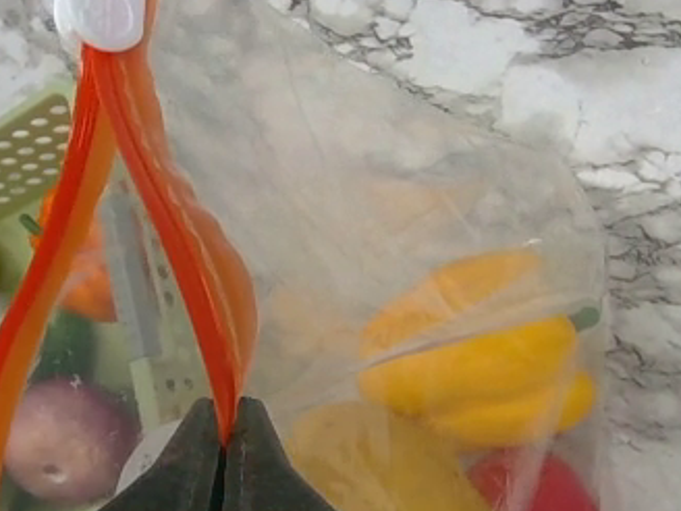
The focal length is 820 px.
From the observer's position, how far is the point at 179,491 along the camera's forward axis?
0.095 meters

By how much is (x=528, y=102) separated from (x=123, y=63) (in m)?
0.268

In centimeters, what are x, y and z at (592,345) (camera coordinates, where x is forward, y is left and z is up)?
(35.2, -10.5, -3.8)

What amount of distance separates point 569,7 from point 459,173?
84 mm

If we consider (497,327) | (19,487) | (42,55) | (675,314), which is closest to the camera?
(497,327)

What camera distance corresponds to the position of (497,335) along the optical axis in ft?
0.996

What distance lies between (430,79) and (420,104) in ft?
0.041

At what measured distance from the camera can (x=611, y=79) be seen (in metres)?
0.358

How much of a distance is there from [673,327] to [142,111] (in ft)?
0.884

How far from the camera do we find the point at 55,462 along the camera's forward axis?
402mm

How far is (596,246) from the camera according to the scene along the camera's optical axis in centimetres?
35.5

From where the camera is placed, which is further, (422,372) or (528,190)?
(528,190)

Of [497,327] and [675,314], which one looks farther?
[675,314]

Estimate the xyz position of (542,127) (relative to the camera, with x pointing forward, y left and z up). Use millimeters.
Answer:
(369, -87, 55)

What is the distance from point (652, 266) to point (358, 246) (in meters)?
0.123

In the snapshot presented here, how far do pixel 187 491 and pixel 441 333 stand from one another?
0.737 feet

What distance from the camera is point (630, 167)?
1.155 feet

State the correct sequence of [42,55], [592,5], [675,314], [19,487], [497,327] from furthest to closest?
[42,55] → [19,487] → [592,5] → [675,314] → [497,327]

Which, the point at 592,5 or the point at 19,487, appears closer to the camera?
the point at 592,5

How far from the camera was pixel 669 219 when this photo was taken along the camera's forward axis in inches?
13.53

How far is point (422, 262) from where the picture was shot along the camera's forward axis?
361mm

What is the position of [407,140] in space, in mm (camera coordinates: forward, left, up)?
(394, -31, 54)

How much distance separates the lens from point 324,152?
40.5 cm
